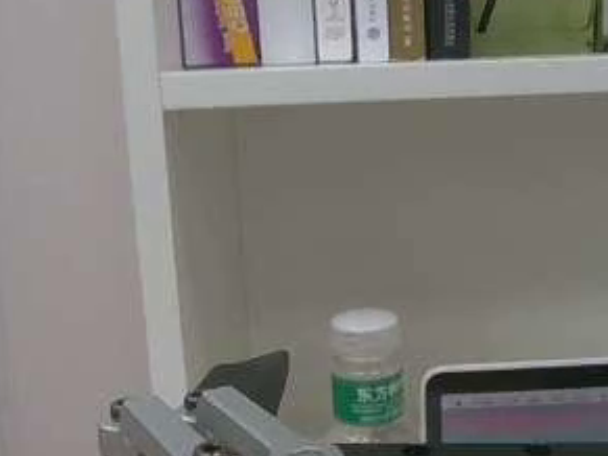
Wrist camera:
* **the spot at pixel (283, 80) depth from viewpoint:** 0.406 meters
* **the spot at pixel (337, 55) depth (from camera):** 0.454 meters
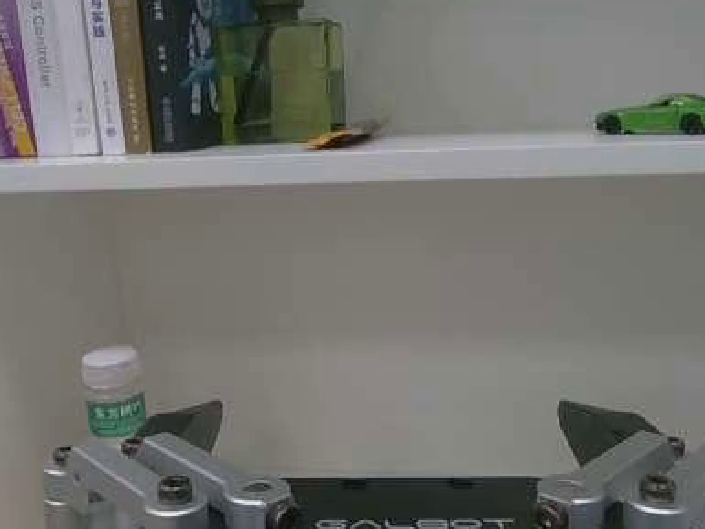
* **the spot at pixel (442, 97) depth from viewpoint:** 0.644 meters
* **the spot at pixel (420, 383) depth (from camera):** 0.709 meters
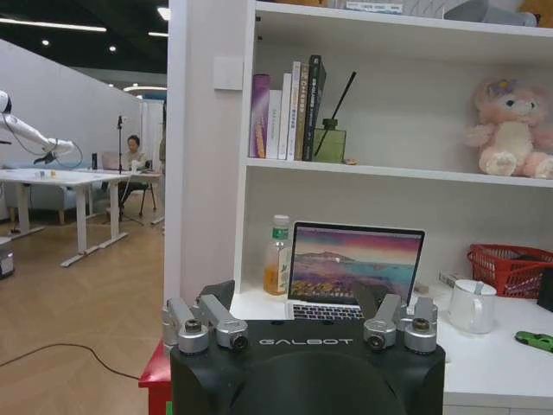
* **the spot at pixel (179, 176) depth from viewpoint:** 1.046 meters
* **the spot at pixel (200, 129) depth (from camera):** 1.031 meters
